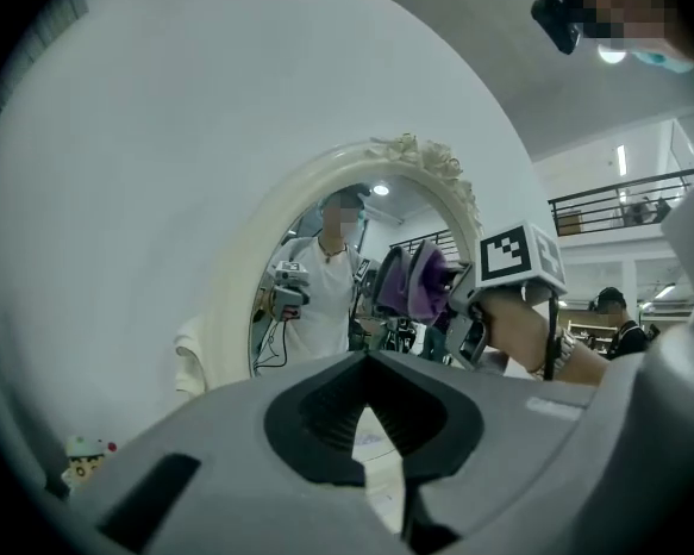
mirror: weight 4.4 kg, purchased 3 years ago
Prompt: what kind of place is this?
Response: it's a large indoor space with white walls and an upper level behind a railing.

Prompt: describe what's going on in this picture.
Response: someone wearing a white t-shirt is reflected in an ornate oval mirror against a pale wall. a gripper with a black and white marker cube is holding a purple cloth up near the glass. behind them there's a person in a dark cap and a railed upper level.

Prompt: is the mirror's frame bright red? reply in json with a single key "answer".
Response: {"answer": "no"}

Prompt: which of pixel (461,201) and the cloth seen at (413,281) does the camera see from farther away
Tell me briefly.
Response: pixel (461,201)

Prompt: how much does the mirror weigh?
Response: the mirror weighs 4.4 kg.

